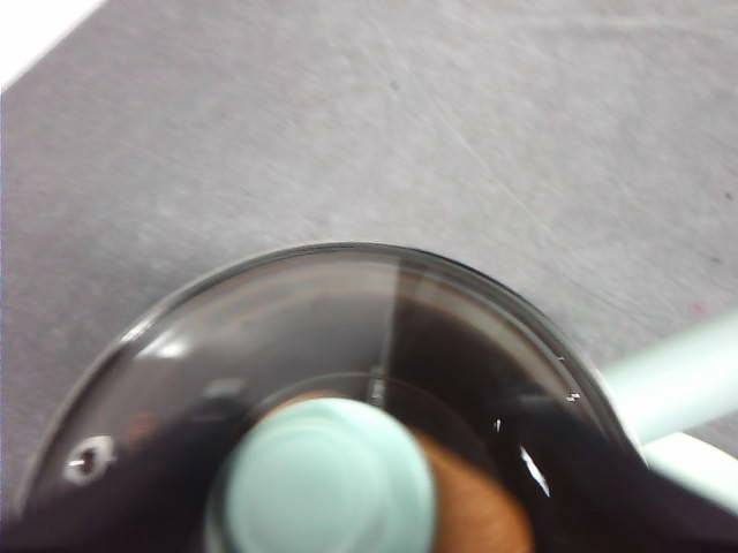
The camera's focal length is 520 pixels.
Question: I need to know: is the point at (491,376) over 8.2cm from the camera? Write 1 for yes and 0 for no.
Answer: 1

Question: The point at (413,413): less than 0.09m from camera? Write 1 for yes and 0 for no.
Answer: 0

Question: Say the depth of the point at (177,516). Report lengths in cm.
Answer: About 9.0cm.

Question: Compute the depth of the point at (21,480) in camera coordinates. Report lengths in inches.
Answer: About 10.8in.

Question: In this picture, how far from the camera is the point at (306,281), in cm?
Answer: About 17.2cm.

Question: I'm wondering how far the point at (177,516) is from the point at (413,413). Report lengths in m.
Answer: About 0.087m.

